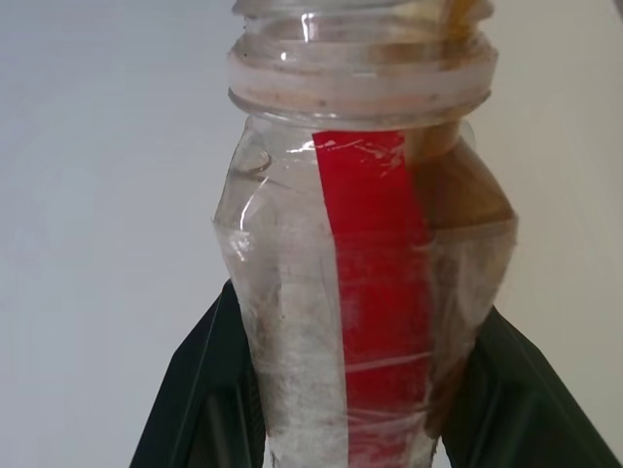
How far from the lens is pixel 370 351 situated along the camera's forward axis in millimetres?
61

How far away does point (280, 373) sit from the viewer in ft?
0.214

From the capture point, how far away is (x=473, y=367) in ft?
0.217

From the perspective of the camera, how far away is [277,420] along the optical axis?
0.231ft

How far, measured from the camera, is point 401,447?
6.9 cm

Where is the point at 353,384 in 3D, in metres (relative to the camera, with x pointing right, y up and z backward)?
(0.006, -0.024, -0.063)

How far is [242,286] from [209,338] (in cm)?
1.1

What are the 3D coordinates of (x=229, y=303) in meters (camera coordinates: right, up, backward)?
(-0.016, -0.013, -0.073)

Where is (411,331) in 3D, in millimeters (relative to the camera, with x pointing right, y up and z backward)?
(15, -15, -61)

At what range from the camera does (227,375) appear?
0.061 metres

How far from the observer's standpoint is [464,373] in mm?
68

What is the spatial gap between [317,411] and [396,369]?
0.016 m

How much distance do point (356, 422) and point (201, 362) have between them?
0.028 metres

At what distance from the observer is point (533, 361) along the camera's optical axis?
0.065 meters

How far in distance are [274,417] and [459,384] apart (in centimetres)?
3.4

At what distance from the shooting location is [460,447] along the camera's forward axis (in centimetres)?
7.0
